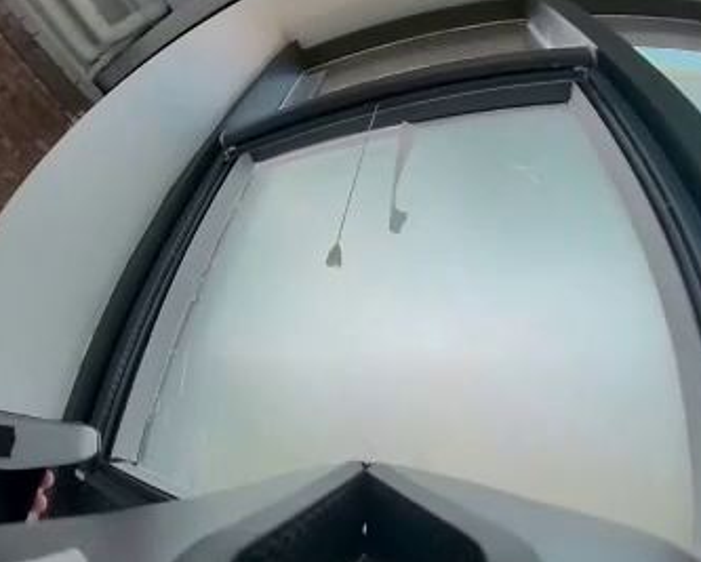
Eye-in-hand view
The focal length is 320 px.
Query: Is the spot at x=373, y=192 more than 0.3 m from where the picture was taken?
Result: yes
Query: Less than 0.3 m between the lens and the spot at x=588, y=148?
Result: no
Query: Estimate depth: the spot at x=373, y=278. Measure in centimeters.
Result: 44.9 cm
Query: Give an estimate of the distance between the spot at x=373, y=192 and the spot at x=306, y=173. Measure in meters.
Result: 0.196 m
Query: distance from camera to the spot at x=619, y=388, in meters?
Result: 0.253 m
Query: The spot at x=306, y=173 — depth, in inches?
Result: 26.4 in
